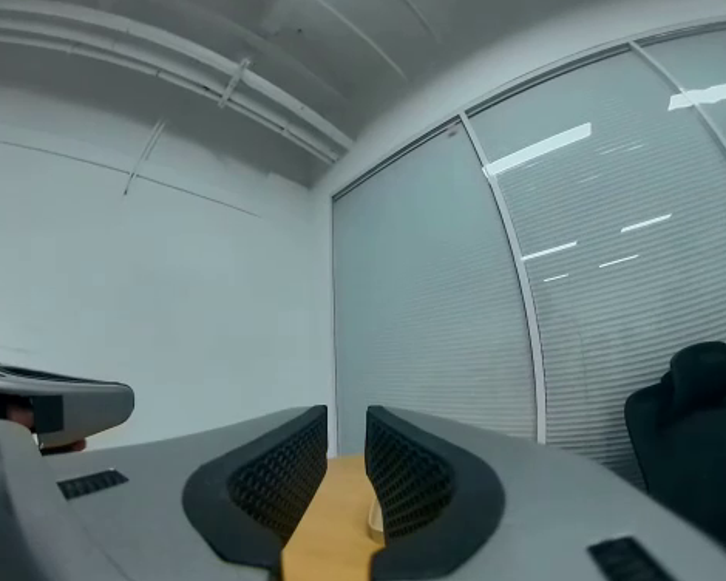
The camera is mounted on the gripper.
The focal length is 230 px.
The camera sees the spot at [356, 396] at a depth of 1111 mm.
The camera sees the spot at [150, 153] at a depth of 854 mm.
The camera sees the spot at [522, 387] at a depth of 674 mm.
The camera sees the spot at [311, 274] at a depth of 1479 mm.
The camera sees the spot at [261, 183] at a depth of 1366 mm.
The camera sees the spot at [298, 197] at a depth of 1577 mm.
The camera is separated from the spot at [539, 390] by 620 mm.
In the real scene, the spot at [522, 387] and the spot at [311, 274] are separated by 1263 mm, point to point.
